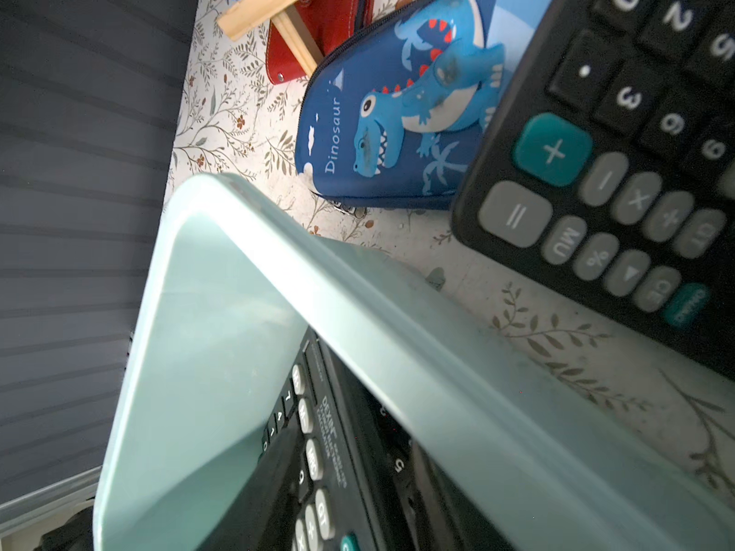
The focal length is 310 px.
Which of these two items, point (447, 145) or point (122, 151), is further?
point (122, 151)

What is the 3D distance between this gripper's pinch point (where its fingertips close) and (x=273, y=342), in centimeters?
9.2

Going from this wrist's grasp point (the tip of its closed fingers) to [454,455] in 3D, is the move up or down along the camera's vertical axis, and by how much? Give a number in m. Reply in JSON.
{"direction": "up", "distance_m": 0.020}

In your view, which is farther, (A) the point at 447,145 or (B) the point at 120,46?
(B) the point at 120,46

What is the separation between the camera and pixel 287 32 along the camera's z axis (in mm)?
214

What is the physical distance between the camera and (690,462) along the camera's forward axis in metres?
0.143

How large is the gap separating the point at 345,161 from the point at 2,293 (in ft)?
1.575

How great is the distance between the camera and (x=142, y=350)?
12.5cm

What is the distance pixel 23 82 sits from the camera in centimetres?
31.4

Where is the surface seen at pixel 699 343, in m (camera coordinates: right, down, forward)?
(0.130, 0.025, 0.126)

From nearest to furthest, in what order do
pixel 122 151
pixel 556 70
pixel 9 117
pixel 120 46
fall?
pixel 556 70
pixel 9 117
pixel 120 46
pixel 122 151

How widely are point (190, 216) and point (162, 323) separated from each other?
0.156 feet

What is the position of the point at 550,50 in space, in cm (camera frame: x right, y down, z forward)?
(5.7, -6.5, 9.7)

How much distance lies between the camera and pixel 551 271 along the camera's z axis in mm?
118

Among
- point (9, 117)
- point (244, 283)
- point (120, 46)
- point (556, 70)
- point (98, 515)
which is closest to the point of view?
point (556, 70)

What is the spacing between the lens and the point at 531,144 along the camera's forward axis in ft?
0.337

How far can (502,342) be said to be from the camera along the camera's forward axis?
0.604 ft

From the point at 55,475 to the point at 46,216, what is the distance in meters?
0.441

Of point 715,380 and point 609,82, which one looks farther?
point 715,380

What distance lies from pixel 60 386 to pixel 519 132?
0.671 m

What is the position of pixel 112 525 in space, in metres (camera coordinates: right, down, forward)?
(-0.139, 0.127, 0.166)

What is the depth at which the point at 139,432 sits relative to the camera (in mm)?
146

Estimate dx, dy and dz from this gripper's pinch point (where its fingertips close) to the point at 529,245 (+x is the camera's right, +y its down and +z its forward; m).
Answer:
(0.061, -0.059, 0.017)

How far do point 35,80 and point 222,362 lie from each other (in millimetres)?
406

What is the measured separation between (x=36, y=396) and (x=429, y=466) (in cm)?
64.7

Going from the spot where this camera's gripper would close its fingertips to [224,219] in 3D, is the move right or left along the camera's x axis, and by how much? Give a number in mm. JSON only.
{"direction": "left", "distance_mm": 41}

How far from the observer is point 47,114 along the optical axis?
33.6 cm
